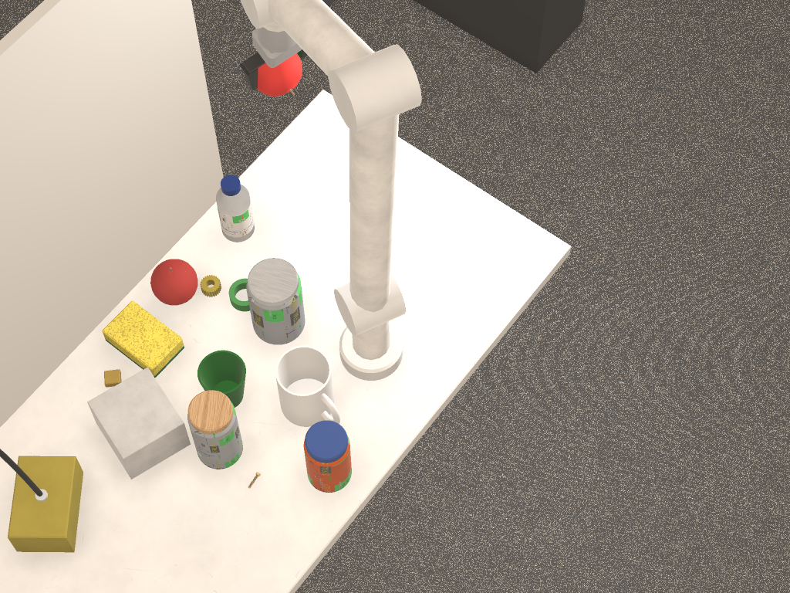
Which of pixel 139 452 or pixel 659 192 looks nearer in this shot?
pixel 139 452

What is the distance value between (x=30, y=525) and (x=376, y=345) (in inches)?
21.86

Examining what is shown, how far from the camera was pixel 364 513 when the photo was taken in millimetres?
3145

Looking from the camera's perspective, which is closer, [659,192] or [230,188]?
[230,188]

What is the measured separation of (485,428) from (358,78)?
1.678 m

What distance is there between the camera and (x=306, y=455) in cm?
214.6

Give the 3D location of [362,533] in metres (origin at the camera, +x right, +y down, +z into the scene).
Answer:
(-0.065, 0.484, 3.125)

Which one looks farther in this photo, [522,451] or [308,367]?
[522,451]

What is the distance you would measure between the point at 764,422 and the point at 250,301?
1.424 metres

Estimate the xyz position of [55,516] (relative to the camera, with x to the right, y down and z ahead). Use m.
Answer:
(-0.477, 0.309, 2.148)

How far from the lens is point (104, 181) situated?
2.767 metres

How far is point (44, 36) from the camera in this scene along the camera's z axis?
2.362m

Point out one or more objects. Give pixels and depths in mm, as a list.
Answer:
- box (140,422): 2198 mm
- sponge (143,338): 2316 mm

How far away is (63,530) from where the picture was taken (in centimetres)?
213.9

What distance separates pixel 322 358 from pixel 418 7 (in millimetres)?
1739

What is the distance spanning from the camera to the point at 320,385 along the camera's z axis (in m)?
2.310

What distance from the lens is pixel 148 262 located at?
3.099 m

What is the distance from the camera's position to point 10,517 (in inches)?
84.60
